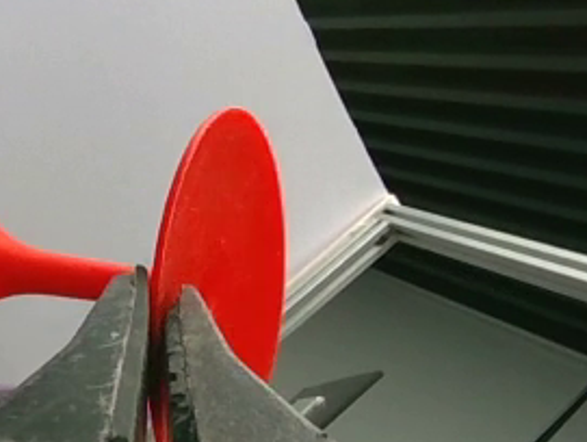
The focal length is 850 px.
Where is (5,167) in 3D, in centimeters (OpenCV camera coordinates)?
(-28.3, -5.2, 80.3)

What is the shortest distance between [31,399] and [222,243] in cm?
8.9

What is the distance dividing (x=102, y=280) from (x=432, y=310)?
349.3 cm

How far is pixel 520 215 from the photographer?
312.8cm

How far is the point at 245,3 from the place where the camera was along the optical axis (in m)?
0.894

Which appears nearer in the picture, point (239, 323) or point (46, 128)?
point (239, 323)

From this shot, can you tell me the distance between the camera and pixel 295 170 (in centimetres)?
98.1

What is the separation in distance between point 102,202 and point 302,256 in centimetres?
26.4

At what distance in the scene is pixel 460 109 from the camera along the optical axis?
117.59 inches

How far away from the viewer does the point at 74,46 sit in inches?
31.89

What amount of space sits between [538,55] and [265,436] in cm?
251.3

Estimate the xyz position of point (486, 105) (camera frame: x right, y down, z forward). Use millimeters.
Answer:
(609, -375, 2836)

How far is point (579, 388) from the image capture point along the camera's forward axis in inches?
117.41

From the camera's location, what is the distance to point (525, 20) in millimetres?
2387

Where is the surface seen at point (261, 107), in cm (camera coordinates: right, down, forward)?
(-3.8, -12.5, 93.5)

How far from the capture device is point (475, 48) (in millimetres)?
2640

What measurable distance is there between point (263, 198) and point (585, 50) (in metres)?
2.313

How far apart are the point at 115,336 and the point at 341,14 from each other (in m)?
3.032

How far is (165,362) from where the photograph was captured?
121 mm
